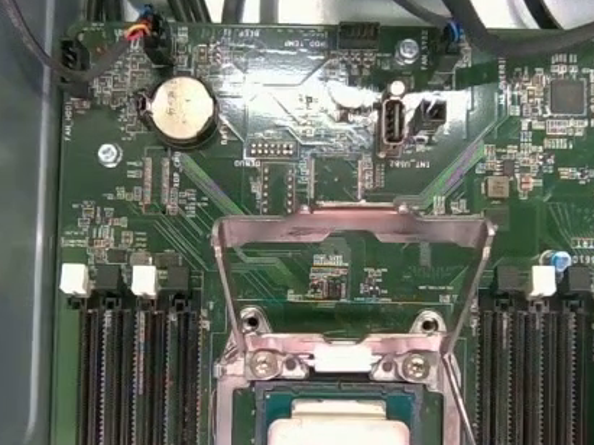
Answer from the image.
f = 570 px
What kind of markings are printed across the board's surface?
Small white lettering and outlines
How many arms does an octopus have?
An octopus has eight arms.
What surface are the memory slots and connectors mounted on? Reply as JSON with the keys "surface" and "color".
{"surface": "circuit board", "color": "green"}
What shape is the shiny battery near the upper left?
The battery is round, like a coin.
The round coin battery seen at (181, 109) and the green motherboard seen at (283, 159): distance?
3.5 centimeters
